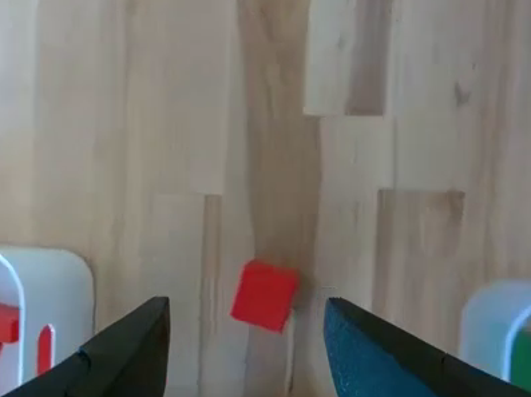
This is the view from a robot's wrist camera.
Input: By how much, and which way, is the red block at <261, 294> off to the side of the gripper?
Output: Right 0.015 meters
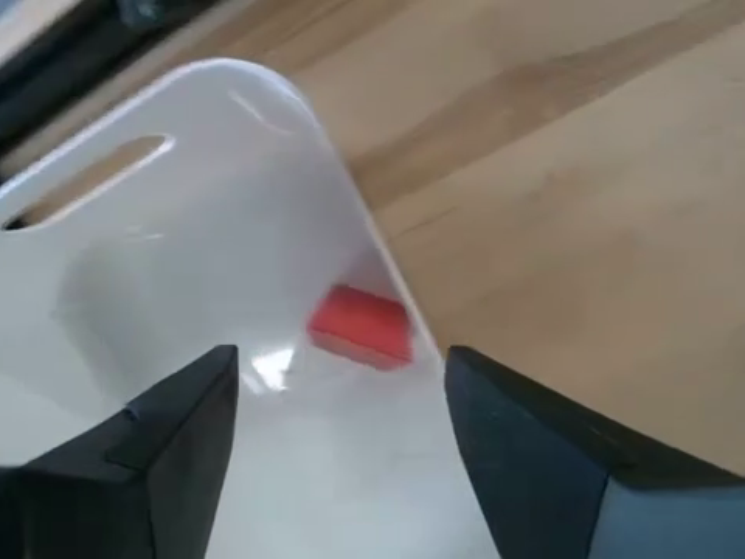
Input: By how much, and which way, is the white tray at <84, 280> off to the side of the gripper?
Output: Left 0.105 meters
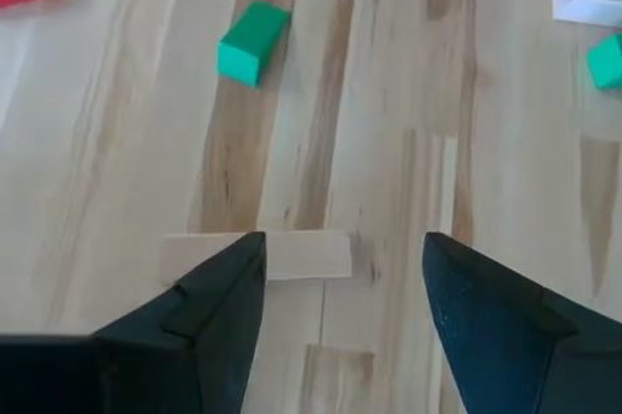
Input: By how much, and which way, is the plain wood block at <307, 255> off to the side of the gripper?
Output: Left 0.014 meters
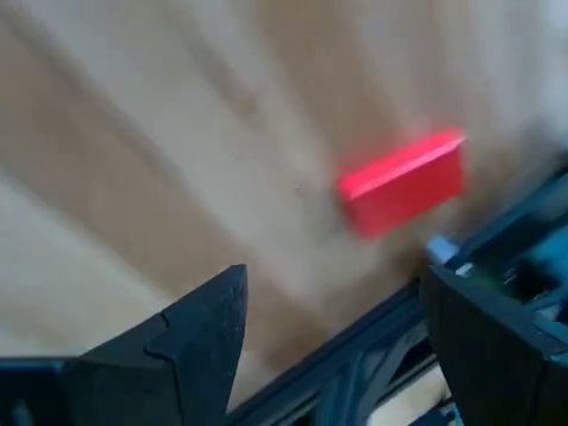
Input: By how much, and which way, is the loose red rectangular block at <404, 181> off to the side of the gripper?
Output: Right 0.037 meters
